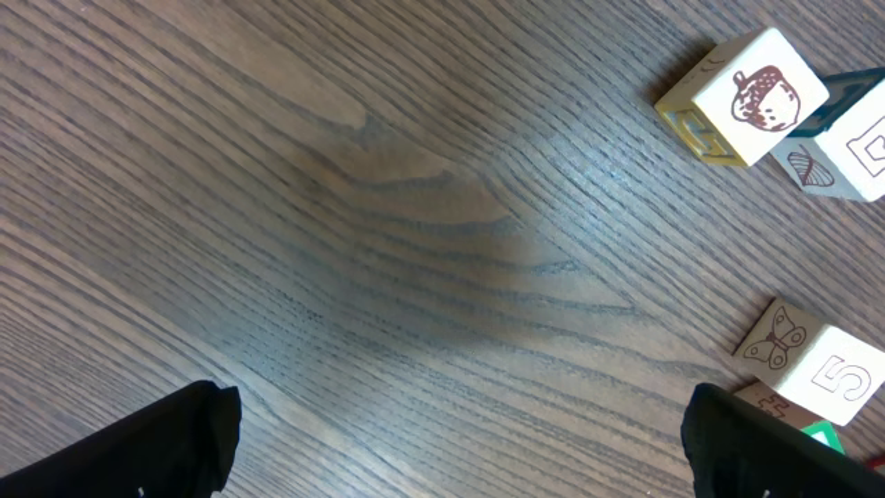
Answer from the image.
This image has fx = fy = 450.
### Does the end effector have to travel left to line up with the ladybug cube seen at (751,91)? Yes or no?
no

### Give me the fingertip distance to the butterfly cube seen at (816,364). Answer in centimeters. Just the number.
14.8

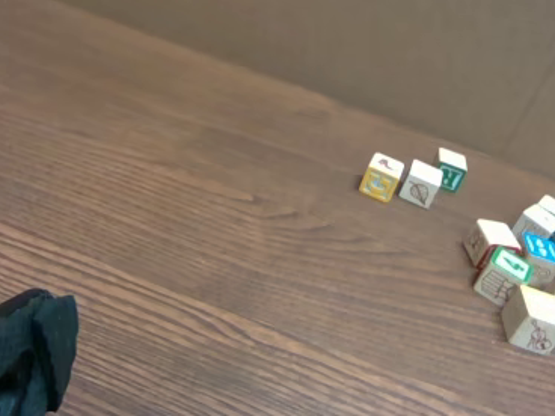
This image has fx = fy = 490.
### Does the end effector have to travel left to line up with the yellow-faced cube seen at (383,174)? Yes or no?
no

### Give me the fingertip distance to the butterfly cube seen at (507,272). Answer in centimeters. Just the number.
32.1

